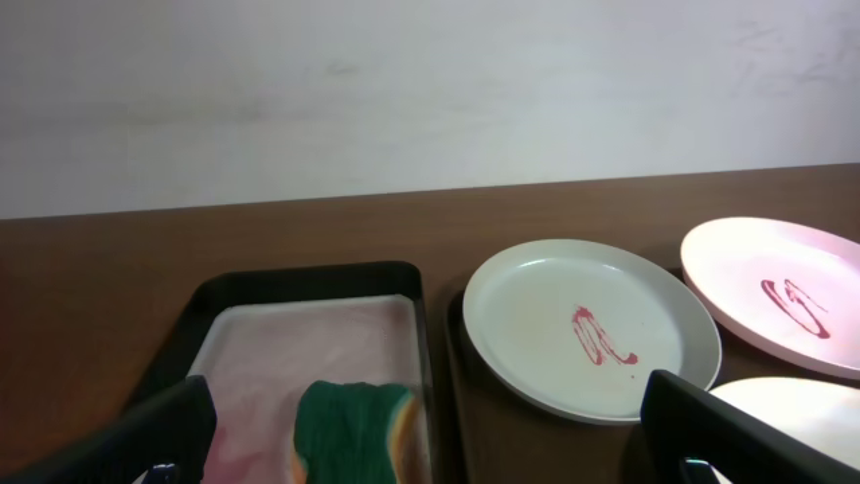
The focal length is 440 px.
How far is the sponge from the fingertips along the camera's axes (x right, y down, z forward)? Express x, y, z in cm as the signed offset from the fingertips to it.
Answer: -4.3, 7.2, 15.2
